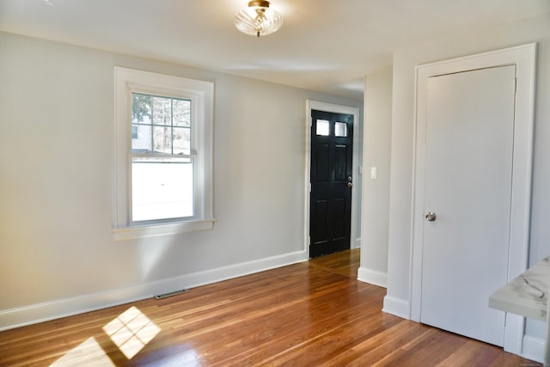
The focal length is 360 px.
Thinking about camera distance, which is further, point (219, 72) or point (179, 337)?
point (219, 72)

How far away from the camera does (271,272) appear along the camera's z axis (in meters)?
4.27

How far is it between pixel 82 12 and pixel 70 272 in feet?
6.68

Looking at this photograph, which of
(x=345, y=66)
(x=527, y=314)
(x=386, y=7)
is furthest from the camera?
(x=345, y=66)

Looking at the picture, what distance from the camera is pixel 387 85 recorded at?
3.74 meters

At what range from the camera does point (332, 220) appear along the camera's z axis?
5.09 metres

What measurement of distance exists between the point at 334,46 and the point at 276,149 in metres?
1.68

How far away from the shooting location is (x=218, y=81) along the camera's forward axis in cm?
384

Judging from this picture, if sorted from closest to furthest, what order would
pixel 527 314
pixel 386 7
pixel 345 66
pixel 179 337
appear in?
pixel 527 314
pixel 386 7
pixel 179 337
pixel 345 66

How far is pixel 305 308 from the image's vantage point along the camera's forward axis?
10.4ft

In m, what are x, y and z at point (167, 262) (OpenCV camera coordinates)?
(-1.07, 0.79, 3.55)

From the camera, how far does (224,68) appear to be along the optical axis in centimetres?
369

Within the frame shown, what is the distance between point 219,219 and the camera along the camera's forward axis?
3924mm

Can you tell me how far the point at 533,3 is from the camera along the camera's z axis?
2.14 meters

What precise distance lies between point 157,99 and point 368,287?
288cm

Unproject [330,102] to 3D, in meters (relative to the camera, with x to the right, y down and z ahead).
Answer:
(0.77, -1.12, 4.94)

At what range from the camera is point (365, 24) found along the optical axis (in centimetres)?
248

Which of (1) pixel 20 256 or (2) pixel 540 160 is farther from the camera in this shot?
(1) pixel 20 256

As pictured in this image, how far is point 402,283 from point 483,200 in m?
0.97

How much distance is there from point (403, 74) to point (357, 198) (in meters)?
2.66

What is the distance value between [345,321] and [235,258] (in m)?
1.56

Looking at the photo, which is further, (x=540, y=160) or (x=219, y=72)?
(x=219, y=72)

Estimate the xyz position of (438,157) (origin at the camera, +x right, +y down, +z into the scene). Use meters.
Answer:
(1.27, -0.20, 2.76)
